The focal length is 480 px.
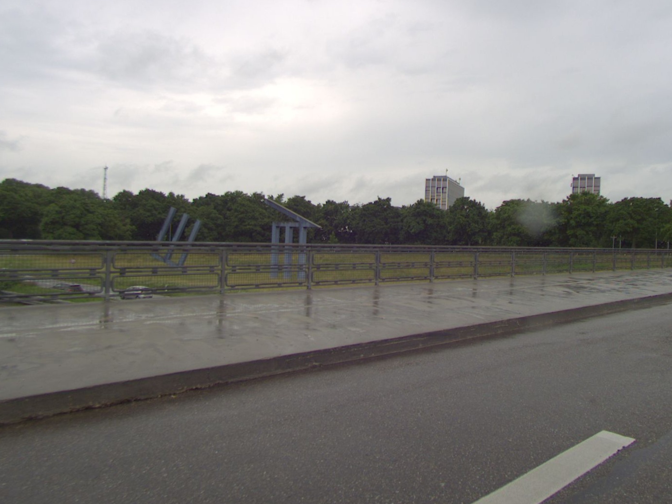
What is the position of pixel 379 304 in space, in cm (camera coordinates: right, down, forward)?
(87, 99, 955)

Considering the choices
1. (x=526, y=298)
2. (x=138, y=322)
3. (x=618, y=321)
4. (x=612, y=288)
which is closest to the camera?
(x=138, y=322)

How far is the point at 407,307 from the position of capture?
30.8ft

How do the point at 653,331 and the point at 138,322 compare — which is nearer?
the point at 138,322

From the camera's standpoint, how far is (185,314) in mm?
7755

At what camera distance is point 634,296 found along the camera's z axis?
12261 mm

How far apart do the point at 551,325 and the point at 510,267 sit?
7662 millimetres

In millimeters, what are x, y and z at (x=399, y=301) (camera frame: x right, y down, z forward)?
(1327, 978, 10013)

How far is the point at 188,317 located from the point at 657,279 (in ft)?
58.1

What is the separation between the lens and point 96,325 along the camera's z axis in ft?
22.4

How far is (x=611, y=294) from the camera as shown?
12.7 meters

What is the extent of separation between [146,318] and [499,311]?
6358mm

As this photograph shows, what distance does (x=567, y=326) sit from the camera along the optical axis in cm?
917

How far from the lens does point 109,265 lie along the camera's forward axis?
870cm

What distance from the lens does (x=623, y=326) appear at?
29.8ft

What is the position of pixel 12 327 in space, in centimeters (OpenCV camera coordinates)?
(-422, 94, 651)

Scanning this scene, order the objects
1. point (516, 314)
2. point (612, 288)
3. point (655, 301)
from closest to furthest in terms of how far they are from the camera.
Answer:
point (516, 314), point (655, 301), point (612, 288)

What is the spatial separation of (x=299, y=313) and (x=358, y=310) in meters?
1.23

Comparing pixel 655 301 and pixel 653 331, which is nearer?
pixel 653 331

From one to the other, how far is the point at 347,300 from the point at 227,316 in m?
2.96

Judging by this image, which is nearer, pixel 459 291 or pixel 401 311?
pixel 401 311

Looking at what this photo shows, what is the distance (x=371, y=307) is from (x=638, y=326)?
200 inches

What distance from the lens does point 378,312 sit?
8.70m
